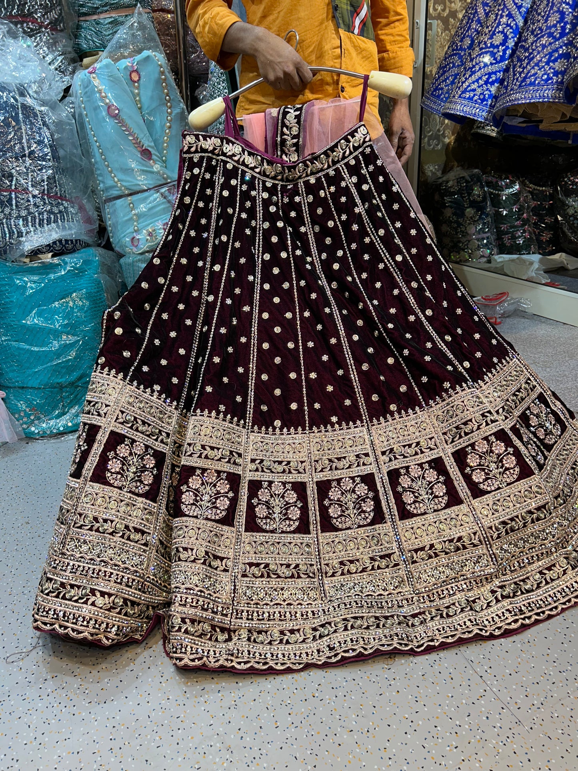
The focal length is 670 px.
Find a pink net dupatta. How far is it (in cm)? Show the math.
Location: (327, 133)
Edges: (245, 115), (429, 223)
Size in the image = √((429 − 245)² + (223 − 115)²) = 213 px
Real size ≈ 38.0 cm
Distance = focal length × real size ÷ size in the image = 670 × 38.0 ÷ 213 = 119.5 cm
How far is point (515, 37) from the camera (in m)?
1.79
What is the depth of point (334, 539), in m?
1.07
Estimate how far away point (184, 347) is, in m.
1.16
